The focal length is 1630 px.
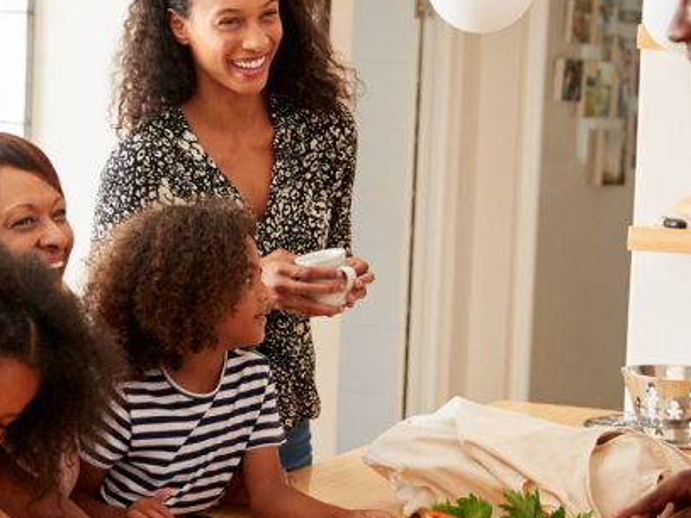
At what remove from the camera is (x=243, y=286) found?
2158 millimetres

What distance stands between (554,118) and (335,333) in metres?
1.57

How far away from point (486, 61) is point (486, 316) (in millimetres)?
969

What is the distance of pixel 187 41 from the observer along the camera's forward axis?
2563 millimetres

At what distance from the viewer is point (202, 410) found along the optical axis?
2.20 metres

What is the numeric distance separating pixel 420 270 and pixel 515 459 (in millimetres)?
3968

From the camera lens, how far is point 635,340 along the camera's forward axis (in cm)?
360

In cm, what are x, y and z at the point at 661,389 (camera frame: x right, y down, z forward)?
(53, 22, 276)

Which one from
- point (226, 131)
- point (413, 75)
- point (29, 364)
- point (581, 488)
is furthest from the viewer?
point (413, 75)

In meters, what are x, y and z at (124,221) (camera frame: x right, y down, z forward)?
(-0.31, -0.05, 2.25)

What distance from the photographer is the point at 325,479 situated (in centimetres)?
251

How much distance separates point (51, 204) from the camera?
228 cm

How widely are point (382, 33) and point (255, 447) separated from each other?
3968mm

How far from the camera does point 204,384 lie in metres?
2.22

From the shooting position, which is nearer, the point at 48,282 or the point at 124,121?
the point at 48,282

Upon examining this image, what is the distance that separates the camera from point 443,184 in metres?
6.13

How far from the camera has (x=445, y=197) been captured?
6.14 meters

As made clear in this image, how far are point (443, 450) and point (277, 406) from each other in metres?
0.33

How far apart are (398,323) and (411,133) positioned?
2.30ft

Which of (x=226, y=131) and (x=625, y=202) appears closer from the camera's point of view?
(x=226, y=131)

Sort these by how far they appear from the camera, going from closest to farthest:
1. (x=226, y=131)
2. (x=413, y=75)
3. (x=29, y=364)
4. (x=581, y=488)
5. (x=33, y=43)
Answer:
(x=29, y=364) < (x=581, y=488) < (x=226, y=131) < (x=33, y=43) < (x=413, y=75)

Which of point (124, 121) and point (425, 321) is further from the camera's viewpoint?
point (425, 321)

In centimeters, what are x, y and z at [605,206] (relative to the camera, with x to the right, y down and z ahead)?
(105, -21, 672)
